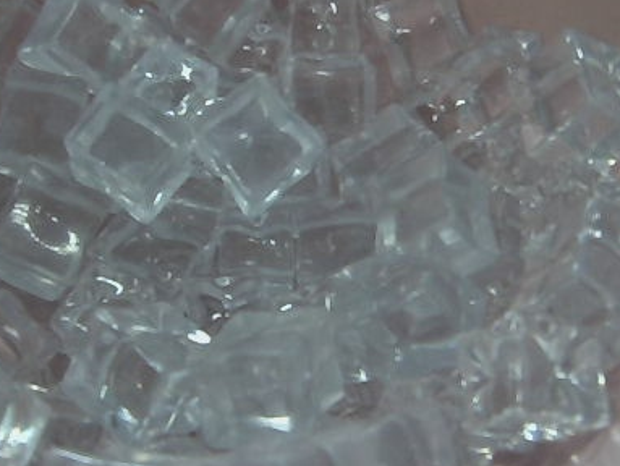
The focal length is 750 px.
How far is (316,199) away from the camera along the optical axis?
0.626ft

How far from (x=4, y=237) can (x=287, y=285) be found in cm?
6.9

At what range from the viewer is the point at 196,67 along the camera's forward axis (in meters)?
0.19

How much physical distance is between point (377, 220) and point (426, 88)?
0.04m

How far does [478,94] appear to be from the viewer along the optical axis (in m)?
0.20

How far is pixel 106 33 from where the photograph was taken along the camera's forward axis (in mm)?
187

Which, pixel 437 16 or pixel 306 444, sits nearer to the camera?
pixel 306 444

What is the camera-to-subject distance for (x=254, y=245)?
0.19 m

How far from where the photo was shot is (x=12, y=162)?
0.18m

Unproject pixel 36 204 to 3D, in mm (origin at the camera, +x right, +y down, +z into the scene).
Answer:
(-67, -7, 181)

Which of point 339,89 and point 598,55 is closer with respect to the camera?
point 598,55

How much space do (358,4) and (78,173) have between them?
9.1cm

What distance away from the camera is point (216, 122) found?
0.18 metres

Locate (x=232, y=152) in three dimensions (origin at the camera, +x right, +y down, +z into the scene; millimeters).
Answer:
(-19, -20, 186)

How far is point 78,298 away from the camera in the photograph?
17.8 cm

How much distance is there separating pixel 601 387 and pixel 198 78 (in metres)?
0.12

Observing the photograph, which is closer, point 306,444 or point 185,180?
point 306,444

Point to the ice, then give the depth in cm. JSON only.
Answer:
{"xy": [196, 258], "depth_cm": 18.8}
